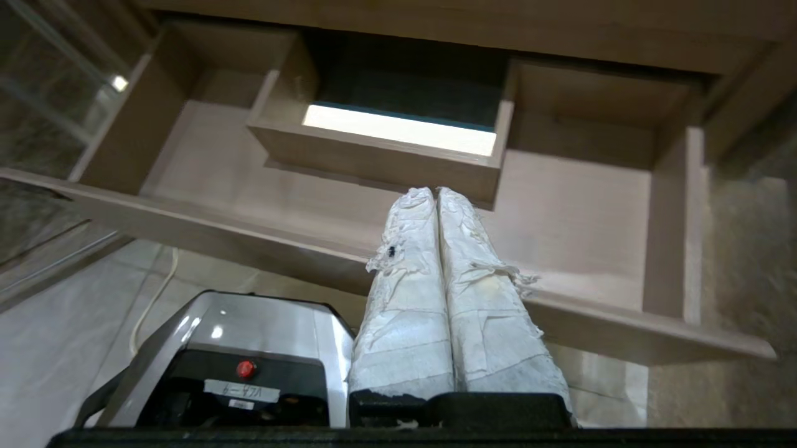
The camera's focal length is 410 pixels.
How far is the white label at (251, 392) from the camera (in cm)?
66.4
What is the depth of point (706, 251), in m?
0.68
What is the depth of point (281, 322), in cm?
66.0
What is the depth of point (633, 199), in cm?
66.4
